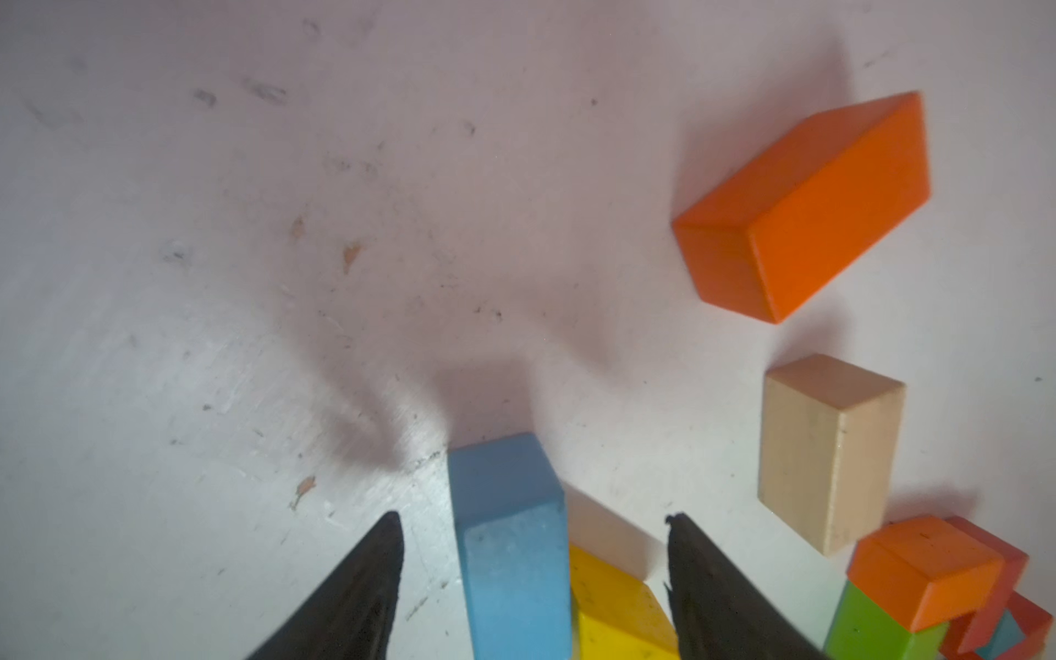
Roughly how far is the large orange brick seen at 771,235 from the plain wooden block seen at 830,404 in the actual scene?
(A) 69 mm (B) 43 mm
A
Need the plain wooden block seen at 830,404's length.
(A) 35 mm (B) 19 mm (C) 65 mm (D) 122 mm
C
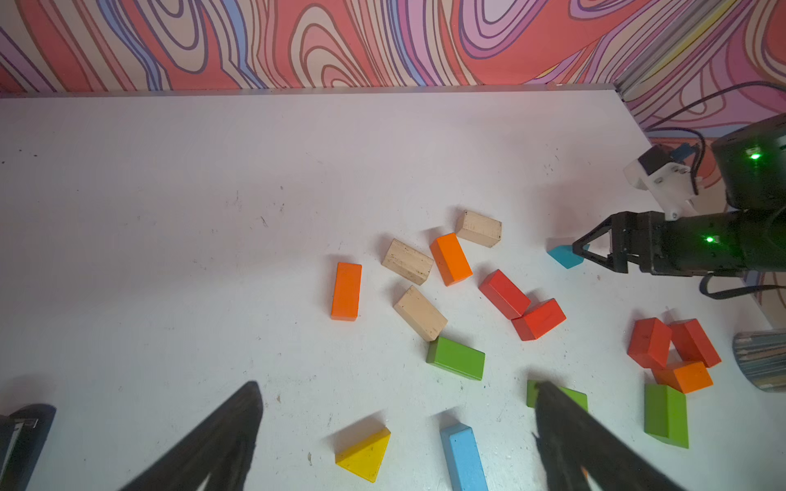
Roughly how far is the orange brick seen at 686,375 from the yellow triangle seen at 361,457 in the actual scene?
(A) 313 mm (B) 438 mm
B
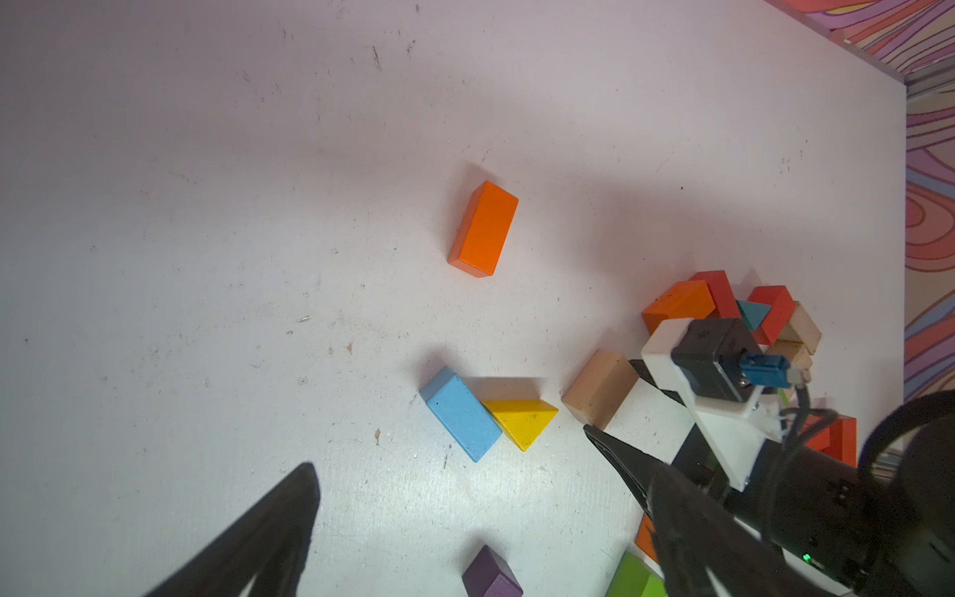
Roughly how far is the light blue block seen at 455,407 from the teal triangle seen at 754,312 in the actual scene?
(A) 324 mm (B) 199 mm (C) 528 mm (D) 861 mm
A
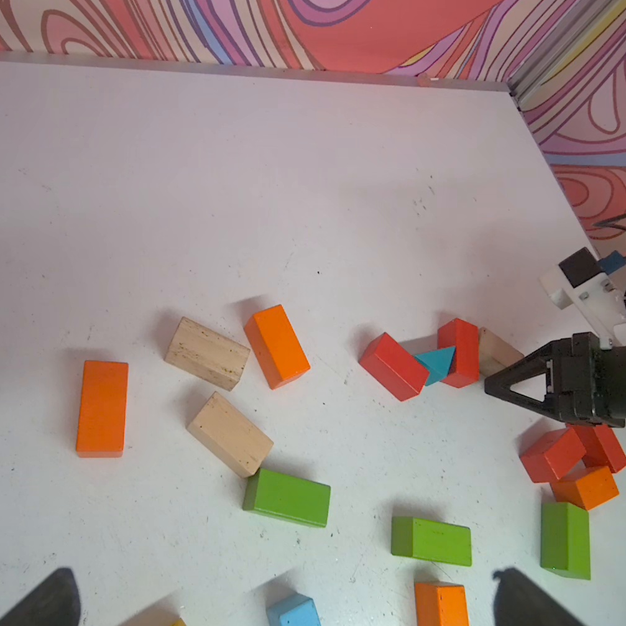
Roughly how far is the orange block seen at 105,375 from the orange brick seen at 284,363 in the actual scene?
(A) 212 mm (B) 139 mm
B
